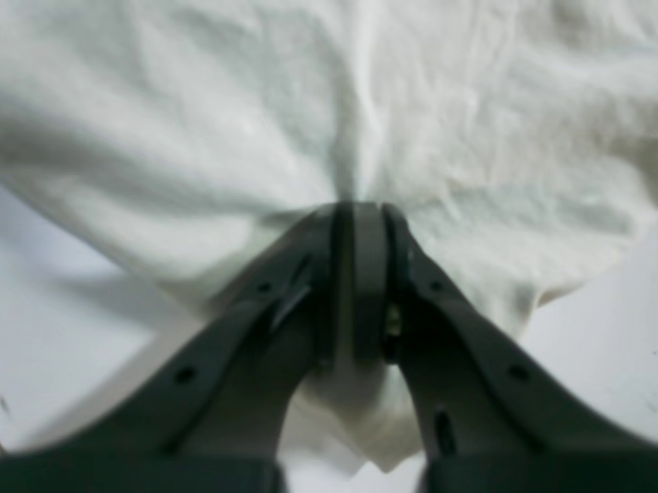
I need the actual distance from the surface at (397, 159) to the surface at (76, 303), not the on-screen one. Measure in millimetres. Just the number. 99
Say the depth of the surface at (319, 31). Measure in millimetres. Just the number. 107
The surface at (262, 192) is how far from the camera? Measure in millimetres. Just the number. 107
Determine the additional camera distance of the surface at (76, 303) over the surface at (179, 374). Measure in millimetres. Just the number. 39
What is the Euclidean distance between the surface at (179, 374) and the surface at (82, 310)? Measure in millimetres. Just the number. 56
